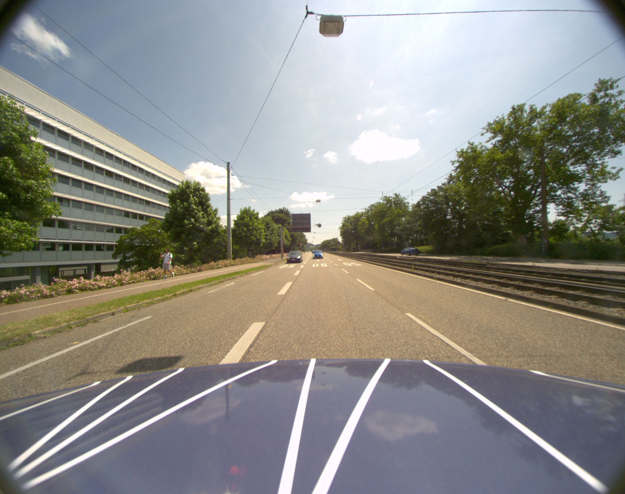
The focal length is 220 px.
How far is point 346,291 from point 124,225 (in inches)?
2070

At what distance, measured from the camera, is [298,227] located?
132ft

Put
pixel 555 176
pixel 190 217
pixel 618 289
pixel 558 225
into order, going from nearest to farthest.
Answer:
pixel 618 289, pixel 190 217, pixel 555 176, pixel 558 225

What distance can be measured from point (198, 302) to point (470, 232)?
37.7 metres

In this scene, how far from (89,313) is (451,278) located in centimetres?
1405

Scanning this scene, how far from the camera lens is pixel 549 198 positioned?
2292 cm

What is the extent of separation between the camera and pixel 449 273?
13.5m

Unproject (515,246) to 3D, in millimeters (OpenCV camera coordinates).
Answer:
(23545, -379, 25628)

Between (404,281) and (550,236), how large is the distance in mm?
27582

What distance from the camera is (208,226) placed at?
1834 cm

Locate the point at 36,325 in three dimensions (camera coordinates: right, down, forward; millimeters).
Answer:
(-6484, 1781, 5135)

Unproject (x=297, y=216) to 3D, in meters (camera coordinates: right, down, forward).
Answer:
(-2.96, -6.22, 40.97)

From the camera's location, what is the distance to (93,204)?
37.7 meters

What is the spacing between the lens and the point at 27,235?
27.0 ft

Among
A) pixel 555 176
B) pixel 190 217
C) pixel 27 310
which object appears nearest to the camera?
pixel 27 310

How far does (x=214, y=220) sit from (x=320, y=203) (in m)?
16.6

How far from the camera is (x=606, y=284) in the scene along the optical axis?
28.1 feet

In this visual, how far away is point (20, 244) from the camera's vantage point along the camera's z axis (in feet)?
24.5

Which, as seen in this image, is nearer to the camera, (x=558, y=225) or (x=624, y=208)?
(x=624, y=208)

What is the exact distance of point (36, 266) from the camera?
29937 millimetres

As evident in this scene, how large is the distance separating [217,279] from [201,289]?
2481mm

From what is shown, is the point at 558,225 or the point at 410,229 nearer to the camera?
the point at 558,225

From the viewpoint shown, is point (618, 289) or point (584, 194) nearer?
point (618, 289)
